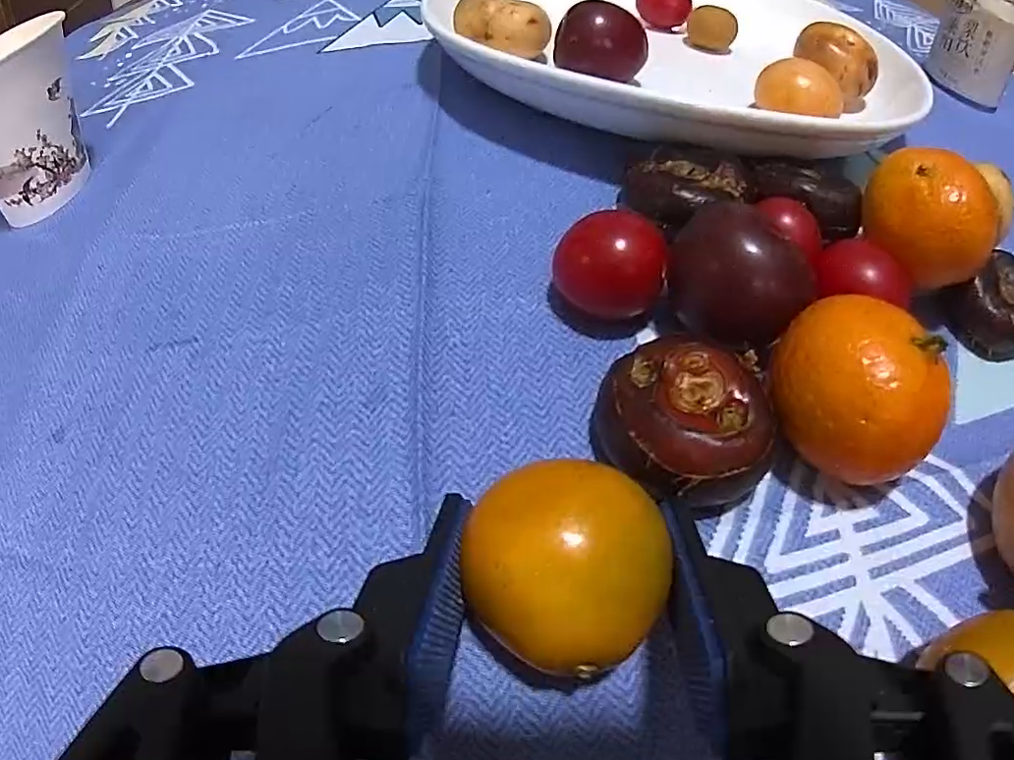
Find the distance between the smooth orange fruit at x=563, y=546 and the camera. In centimetres, please.
=> 9.1
which of the white plate and the cherry tomato at x=607, y=271 does the camera see from farther away
=> white plate
Looking at the picture, what's the actual width of the smooth orange fruit at x=563, y=546, in centimetres?
=> 3.6
How wide does the hand have to open to take the cherry tomato at x=607, y=271, in centimetres?
=> 2.9
